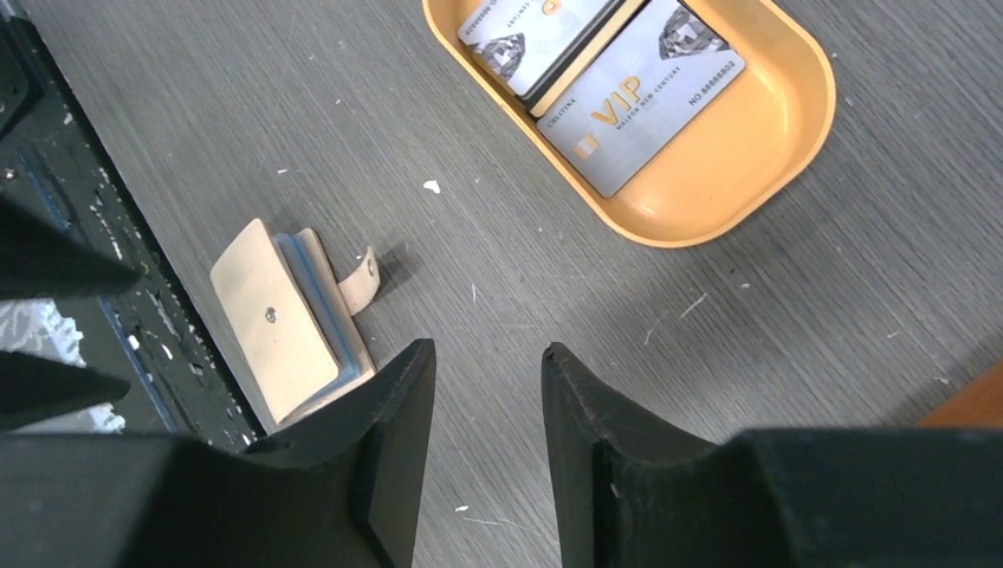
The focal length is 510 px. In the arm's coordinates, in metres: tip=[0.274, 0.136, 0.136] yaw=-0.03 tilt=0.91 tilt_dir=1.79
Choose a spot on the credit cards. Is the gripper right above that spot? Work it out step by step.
Credit cards: pixel (639, 101)
Going straight down, the gripper lands at: (560, 325)
Error right in the picture ≈ 0.041 m
Error up in the picture ≈ 0.108 m
Picture right, in the arm's axes = (cos(yaw), sin(yaw)) = (cos(-0.03), sin(-0.03)) = (1.000, -0.030)
Picture up, in the arm's axes = (-sin(yaw), cos(yaw)) = (0.030, 1.000)
Move = error right · picture right + error up · picture up = 0.041 · (1.000, -0.030) + 0.108 · (0.030, 1.000) = (0.044, 0.107) m
New position = tip + move = (0.274, 0.136) + (0.044, 0.107) = (0.318, 0.243) m
Distance to move = √(0.044² + 0.107²) = 0.116 m
Lined up (within 0.02 m)? 0.116 ≥ 0.02, so no
